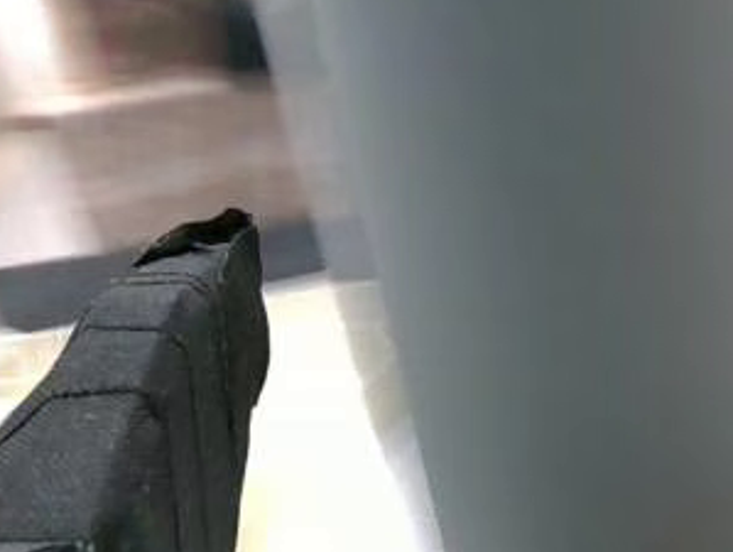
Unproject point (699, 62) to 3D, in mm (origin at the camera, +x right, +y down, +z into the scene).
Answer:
(16, -10, 46)

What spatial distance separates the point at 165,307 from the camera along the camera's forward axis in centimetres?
8.1

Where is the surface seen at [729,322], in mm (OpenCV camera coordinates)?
(19, 2, 53)

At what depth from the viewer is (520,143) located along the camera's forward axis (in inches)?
1.93

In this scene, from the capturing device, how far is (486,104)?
4.9 centimetres

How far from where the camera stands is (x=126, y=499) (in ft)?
0.214

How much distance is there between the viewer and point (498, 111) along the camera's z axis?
4.9cm

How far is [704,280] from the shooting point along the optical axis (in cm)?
5.1

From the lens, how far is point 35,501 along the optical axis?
65 millimetres

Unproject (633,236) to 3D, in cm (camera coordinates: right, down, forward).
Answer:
(1.4, -0.2, 5.0)

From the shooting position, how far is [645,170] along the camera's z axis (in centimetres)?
4.8

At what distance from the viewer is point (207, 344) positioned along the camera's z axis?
0.269 ft
